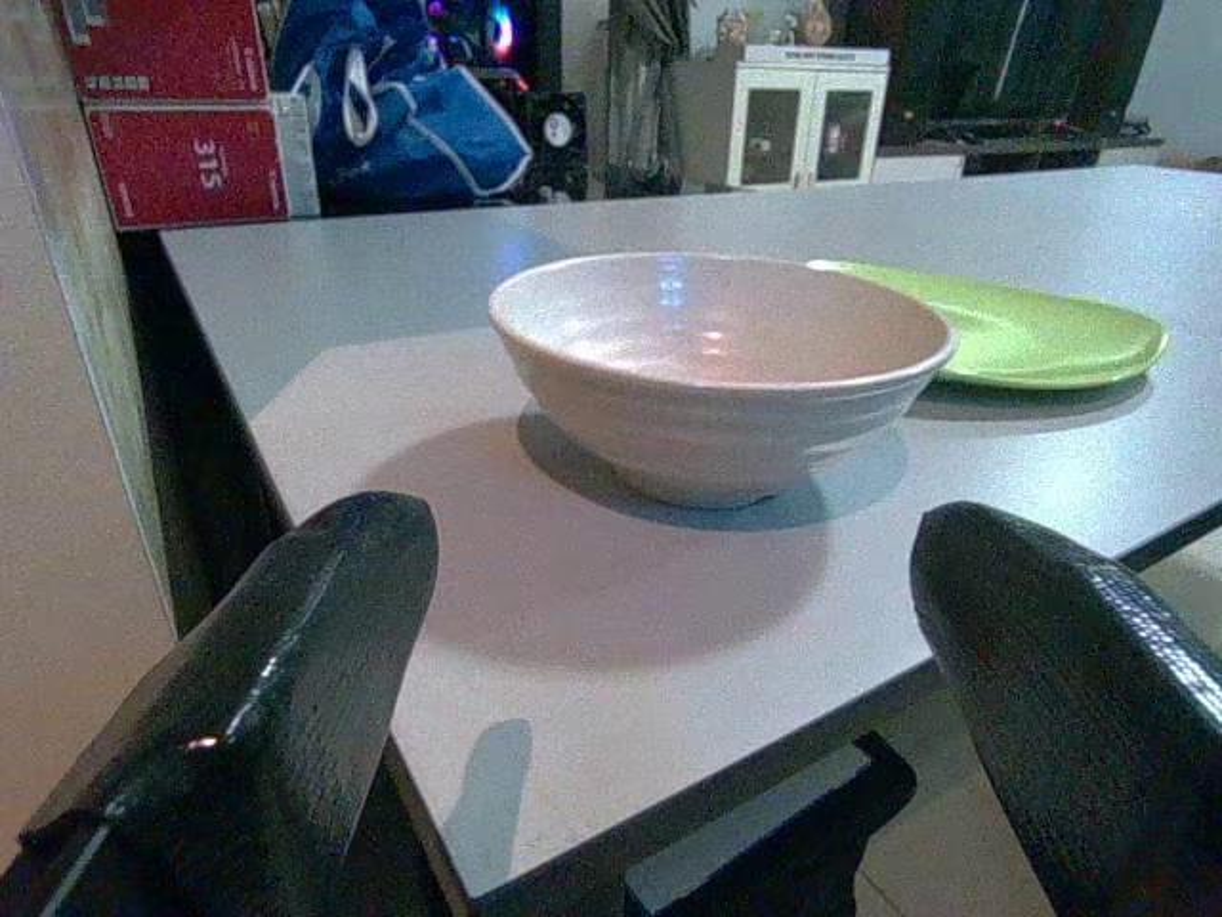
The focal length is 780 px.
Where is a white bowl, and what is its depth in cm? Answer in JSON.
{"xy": [655, 386], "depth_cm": 21.4}
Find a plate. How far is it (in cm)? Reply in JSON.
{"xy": [1024, 339], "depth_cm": 47.0}
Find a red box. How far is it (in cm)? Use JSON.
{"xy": [180, 167], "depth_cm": 72.9}
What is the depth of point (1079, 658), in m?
0.07
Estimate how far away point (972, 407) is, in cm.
37.9
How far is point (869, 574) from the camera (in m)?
0.25
